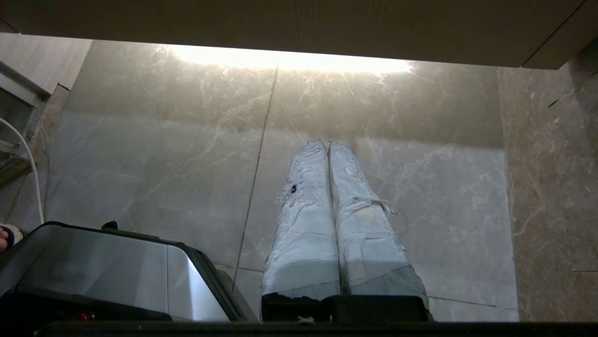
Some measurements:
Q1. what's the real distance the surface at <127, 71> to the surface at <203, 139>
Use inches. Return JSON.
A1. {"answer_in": 12.4}

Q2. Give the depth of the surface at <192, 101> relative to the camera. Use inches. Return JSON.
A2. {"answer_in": 29.1}

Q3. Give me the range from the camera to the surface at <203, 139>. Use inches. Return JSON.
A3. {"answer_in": 27.6}

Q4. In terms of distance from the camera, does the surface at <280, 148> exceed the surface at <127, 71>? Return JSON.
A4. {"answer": false}

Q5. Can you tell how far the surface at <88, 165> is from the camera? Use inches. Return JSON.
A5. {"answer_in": 27.7}

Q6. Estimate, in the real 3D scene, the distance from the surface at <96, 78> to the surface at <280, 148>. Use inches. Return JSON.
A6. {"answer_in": 21.5}

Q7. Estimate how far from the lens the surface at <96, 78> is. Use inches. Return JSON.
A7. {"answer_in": 31.3}

